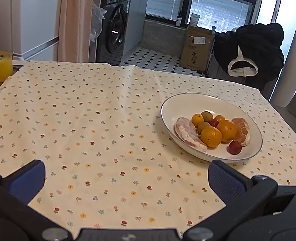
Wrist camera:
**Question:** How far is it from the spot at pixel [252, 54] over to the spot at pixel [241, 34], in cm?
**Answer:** 13.7

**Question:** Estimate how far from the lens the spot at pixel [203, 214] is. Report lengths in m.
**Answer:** 0.331

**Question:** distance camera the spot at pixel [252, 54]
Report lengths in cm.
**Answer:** 128.4

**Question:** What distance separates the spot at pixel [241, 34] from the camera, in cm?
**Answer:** 131.1

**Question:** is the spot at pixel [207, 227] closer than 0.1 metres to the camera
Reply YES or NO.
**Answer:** YES

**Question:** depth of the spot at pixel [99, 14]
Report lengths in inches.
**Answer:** 60.0

